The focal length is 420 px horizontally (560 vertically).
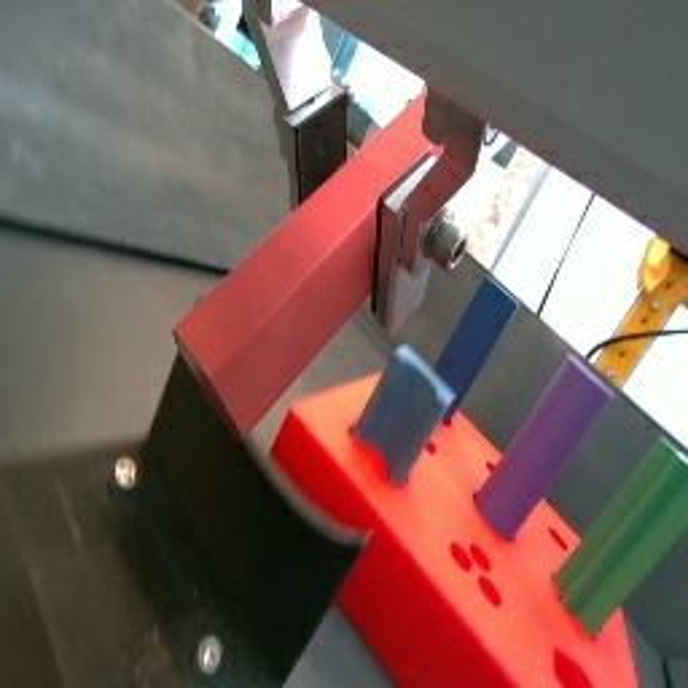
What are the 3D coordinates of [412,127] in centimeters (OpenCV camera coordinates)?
(2.6, -5.5, 14.2)

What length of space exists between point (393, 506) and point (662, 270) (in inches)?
18.70

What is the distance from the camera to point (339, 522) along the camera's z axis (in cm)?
23.2

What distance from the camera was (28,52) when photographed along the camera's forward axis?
1.008 ft

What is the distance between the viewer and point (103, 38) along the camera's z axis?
0.357m

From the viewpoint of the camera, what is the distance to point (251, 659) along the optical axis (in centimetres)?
17.7

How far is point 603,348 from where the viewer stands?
536mm

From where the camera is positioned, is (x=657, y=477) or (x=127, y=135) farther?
(x=127, y=135)

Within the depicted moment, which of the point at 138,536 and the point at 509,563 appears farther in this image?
the point at 509,563

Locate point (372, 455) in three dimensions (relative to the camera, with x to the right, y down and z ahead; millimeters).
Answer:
(22, 51, 259)

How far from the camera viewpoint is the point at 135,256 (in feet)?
1.198

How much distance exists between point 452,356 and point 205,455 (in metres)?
0.233

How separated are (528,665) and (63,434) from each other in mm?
246

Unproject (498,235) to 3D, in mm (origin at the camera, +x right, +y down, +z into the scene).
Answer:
(238, -120, 613)

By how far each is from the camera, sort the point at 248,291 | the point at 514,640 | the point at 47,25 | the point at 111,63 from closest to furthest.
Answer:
the point at 248,291 → the point at 514,640 → the point at 47,25 → the point at 111,63

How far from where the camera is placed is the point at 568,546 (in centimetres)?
34.6

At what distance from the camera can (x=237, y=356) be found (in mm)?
106

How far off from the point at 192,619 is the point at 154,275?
0.814 feet

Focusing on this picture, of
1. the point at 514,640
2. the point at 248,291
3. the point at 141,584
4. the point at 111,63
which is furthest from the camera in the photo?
the point at 111,63

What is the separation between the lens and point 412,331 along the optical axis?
1.955 ft

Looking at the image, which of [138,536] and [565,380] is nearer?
[138,536]

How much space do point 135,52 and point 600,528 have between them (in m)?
0.474

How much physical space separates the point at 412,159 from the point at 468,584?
0.175 meters
